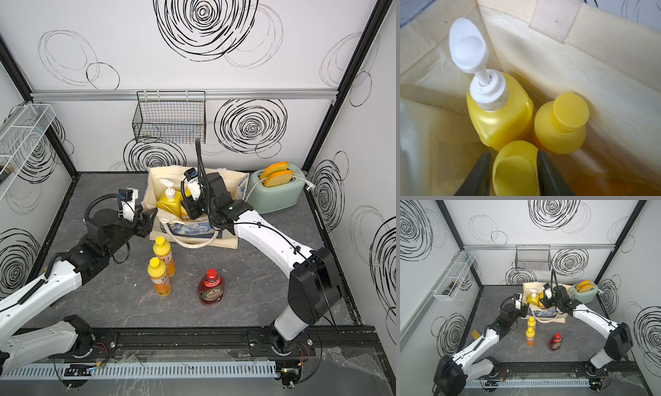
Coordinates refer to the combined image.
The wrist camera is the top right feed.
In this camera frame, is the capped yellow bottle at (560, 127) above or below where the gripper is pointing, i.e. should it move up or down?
up
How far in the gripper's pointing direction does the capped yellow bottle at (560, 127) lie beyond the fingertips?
1.6 cm
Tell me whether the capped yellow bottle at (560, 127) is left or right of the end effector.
right
